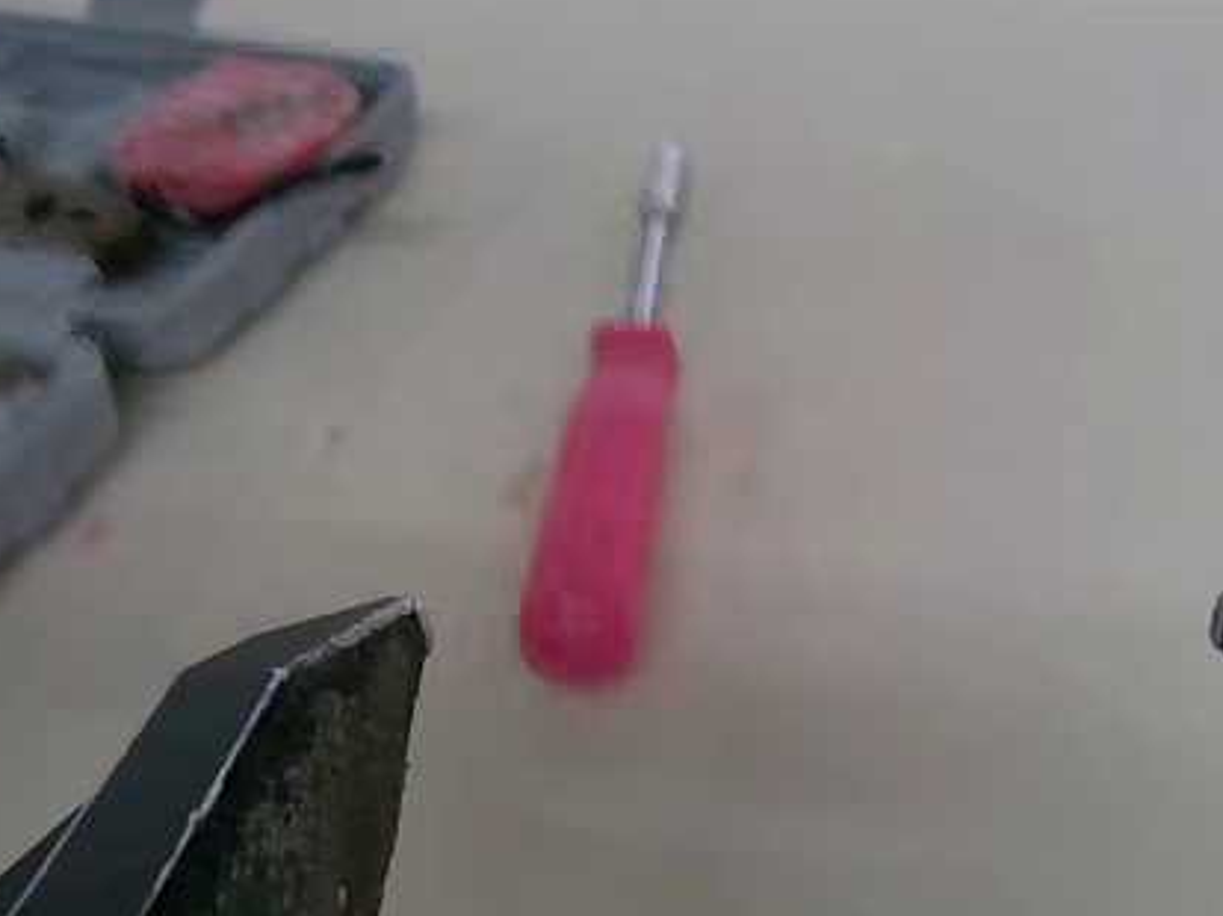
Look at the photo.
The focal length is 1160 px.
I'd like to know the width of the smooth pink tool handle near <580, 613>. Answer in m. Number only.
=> 0.02
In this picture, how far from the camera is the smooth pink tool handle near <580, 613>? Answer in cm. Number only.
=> 20
